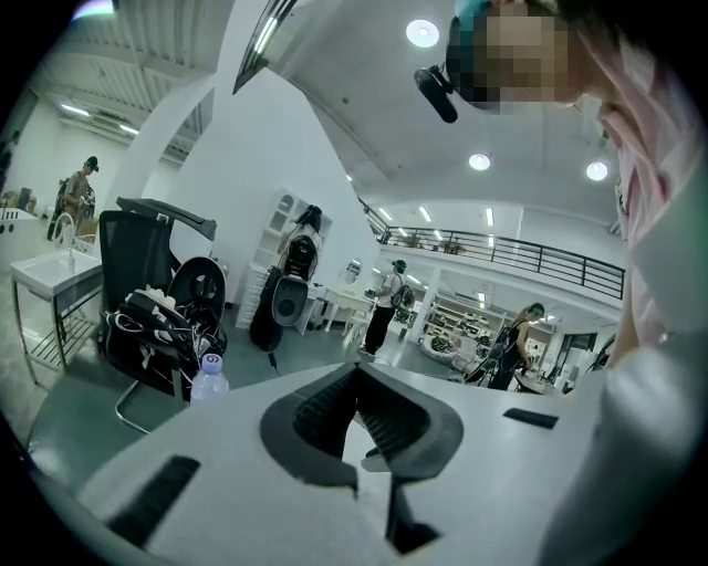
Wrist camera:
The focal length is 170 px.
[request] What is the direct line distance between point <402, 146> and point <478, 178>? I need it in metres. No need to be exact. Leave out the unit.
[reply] 2.59
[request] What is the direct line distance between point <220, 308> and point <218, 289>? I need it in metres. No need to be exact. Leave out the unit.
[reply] 0.11
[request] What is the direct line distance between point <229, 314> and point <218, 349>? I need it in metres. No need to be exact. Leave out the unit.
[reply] 1.62
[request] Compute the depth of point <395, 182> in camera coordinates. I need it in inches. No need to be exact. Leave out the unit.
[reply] 229
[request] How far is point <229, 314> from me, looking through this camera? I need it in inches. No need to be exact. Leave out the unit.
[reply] 76
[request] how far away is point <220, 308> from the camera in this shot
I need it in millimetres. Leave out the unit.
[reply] 712
